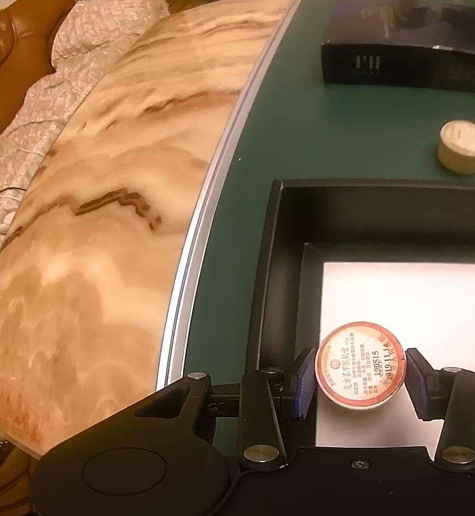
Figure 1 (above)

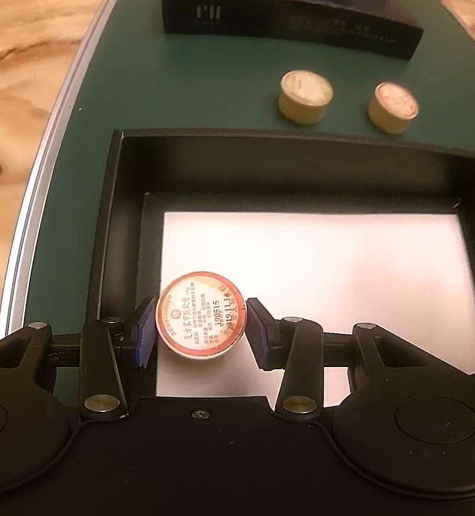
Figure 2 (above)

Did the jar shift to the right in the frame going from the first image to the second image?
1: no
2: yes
1
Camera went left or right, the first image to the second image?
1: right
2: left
1
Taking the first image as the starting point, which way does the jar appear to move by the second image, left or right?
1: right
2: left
2
